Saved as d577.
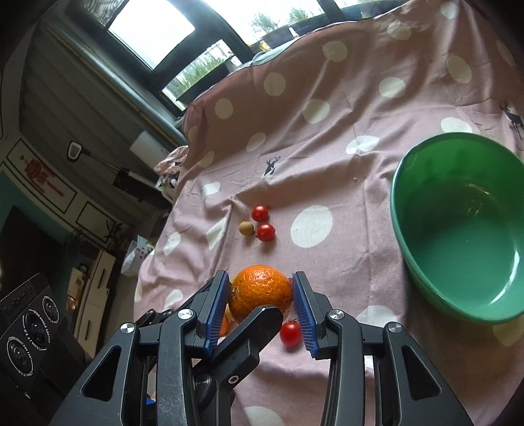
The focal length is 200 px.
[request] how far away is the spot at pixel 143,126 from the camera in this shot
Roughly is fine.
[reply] 101 cm.
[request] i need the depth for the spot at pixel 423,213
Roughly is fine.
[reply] 18 cm.
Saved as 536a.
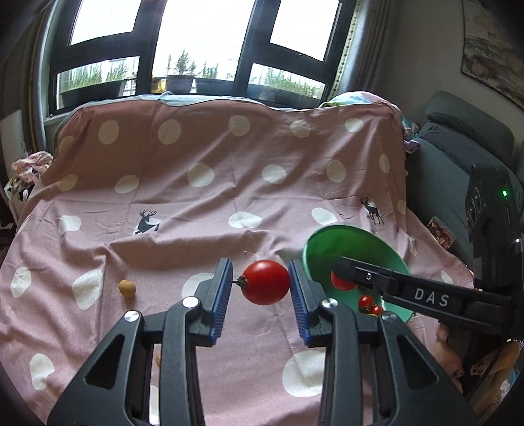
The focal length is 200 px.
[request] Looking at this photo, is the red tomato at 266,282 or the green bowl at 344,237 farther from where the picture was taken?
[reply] The green bowl.
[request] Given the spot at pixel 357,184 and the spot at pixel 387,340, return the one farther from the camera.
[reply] The spot at pixel 357,184.
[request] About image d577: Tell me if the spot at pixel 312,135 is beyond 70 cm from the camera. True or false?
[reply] False.
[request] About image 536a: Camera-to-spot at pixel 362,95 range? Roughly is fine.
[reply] 65 cm.
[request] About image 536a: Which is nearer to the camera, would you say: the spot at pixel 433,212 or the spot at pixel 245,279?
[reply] The spot at pixel 245,279.
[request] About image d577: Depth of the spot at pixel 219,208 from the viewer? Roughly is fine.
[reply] 40 cm.
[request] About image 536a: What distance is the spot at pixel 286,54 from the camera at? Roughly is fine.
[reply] 96 cm.
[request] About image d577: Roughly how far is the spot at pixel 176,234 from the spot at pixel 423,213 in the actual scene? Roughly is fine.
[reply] 54 cm.
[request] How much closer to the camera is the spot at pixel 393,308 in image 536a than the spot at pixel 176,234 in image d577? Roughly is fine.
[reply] 26 cm.
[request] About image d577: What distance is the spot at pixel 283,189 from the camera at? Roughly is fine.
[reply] 34 cm.
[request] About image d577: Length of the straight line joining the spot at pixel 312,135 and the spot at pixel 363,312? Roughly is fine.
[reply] 36 cm.
